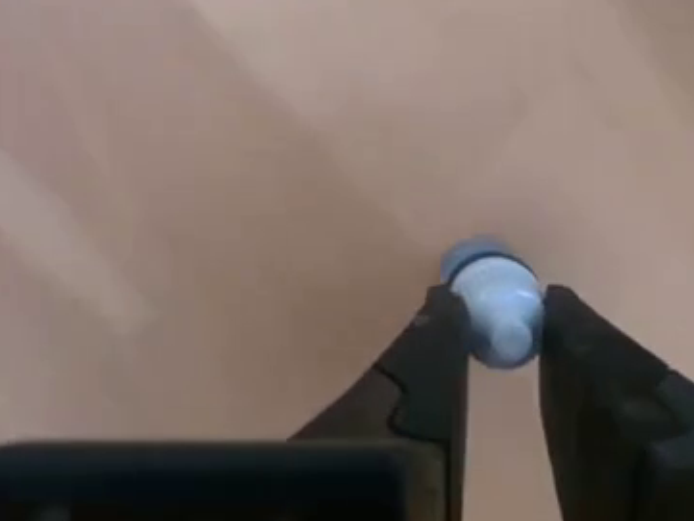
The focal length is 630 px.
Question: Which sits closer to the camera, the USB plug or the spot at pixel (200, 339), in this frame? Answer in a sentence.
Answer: I can't answer that: there isn't a USB plug in the photo.

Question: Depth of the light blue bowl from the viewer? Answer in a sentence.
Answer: No light blue bowl in view, so I can't say.

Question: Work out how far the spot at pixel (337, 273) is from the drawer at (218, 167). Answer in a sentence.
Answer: I'd need a view that shows the drawer, and this one doesn't.

